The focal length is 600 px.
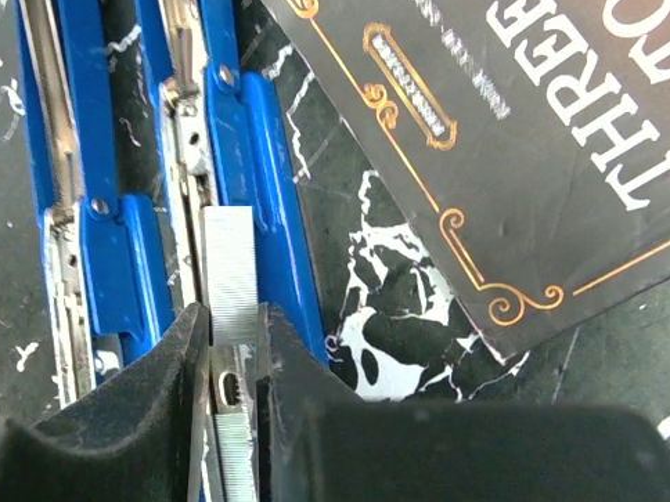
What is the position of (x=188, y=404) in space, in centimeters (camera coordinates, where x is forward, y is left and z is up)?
(9.6, 2.4, -2.5)

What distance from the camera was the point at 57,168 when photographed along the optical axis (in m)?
0.191

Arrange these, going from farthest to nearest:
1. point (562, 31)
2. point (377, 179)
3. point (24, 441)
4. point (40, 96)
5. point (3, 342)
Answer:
point (3, 342) > point (40, 96) > point (377, 179) > point (562, 31) > point (24, 441)

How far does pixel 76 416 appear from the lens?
0.245ft

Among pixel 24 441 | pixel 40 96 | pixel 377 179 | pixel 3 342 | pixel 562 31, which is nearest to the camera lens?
pixel 24 441

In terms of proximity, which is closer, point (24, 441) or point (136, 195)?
point (24, 441)

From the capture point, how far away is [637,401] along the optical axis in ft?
0.486

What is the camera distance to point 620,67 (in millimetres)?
141

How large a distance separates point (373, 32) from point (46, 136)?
114 mm

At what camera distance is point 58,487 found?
43mm

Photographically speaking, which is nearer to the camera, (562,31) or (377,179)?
(562,31)

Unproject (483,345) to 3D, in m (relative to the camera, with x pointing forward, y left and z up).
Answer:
(0.162, -0.038, -0.024)

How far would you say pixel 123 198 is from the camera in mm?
198

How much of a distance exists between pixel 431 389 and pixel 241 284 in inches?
2.32

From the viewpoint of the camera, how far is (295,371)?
0.097 meters

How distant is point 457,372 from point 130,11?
0.167 m

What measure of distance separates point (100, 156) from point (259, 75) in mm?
61

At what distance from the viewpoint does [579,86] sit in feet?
0.473

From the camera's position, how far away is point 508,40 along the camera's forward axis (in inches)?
5.88

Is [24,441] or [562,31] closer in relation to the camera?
[24,441]

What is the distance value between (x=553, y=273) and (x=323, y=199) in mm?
67

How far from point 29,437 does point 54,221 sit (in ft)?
0.546

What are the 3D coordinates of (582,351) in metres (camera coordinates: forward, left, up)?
(0.153, -0.059, -0.024)
